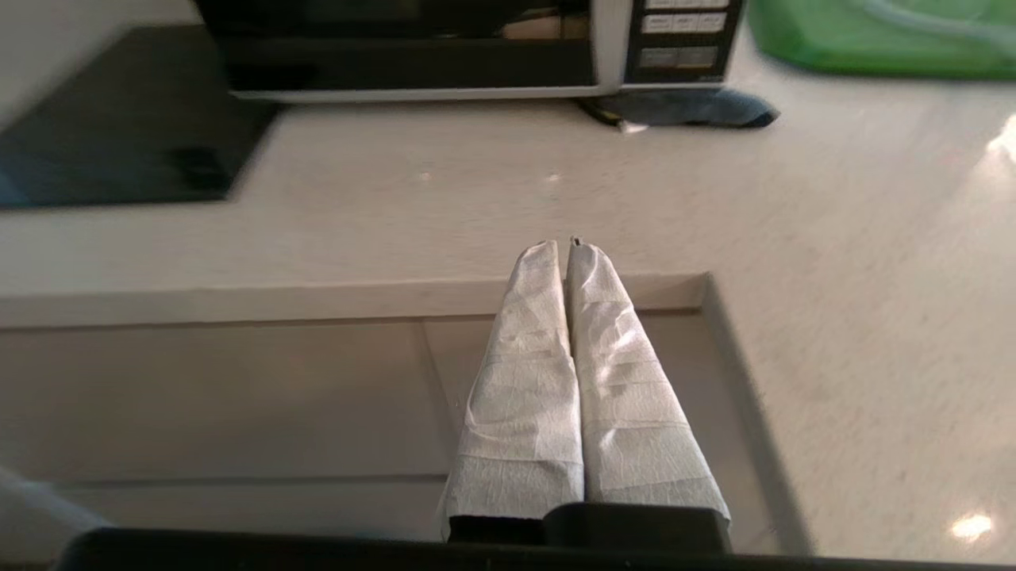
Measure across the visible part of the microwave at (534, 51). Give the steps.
Actual size ≈ 47.3 cm
Opposite edges: (218, 51), (730, 51)
Size in pixels = 730 − 218 = 512 px
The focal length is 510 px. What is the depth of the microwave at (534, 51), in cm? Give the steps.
Depth = focal length × actual size / size in pixels = 510 × 47.3 / 512 = 47.1 cm
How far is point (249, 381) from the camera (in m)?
0.463
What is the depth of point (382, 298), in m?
0.378
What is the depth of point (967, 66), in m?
0.526
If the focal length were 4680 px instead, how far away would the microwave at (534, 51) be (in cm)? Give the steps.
Depth = focal length × actual size / size in pixels = 4680 × 47.3 / 512 = 432.4 cm
